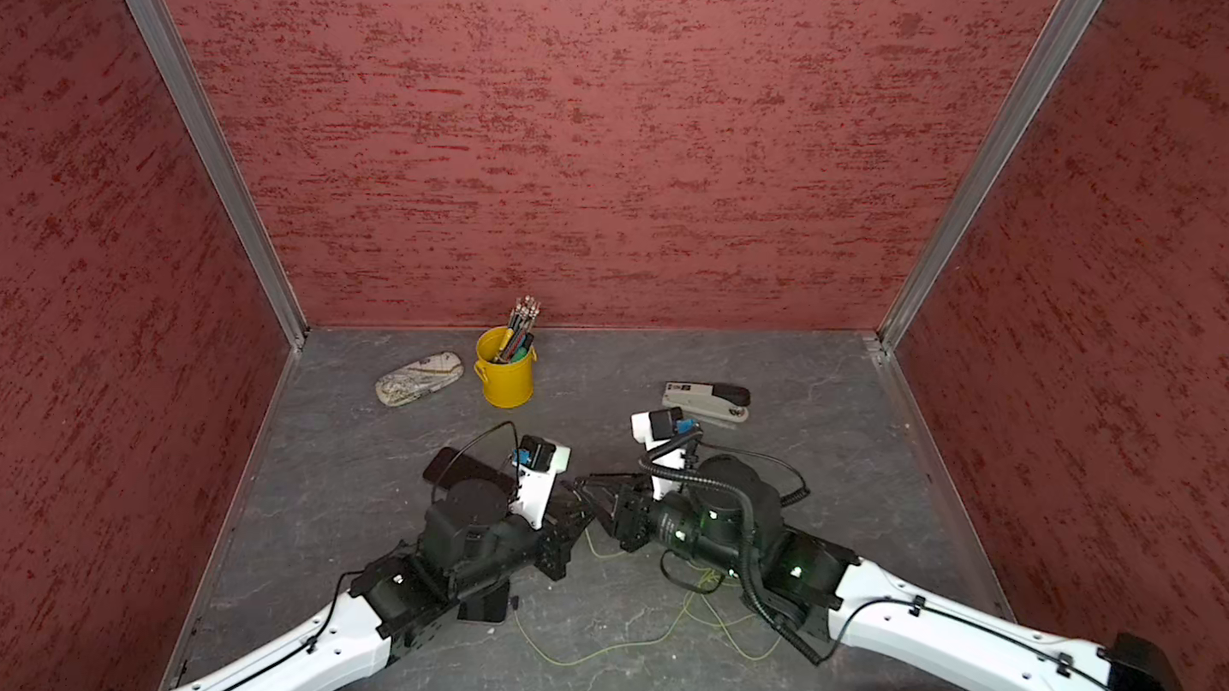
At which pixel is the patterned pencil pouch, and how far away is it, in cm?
(425, 374), 112.2 cm
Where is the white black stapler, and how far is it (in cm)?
(711, 402), 108.9 cm
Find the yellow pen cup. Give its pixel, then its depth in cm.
(509, 385), 108.4 cm
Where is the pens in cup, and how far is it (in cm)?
(516, 348), 104.9 cm
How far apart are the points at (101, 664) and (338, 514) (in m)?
0.337
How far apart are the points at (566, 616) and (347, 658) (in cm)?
43.0
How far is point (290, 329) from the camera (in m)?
1.236
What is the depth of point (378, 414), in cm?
110.5
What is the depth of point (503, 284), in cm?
118.1
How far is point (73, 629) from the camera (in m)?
0.709
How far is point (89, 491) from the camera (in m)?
0.733
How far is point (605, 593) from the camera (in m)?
0.898
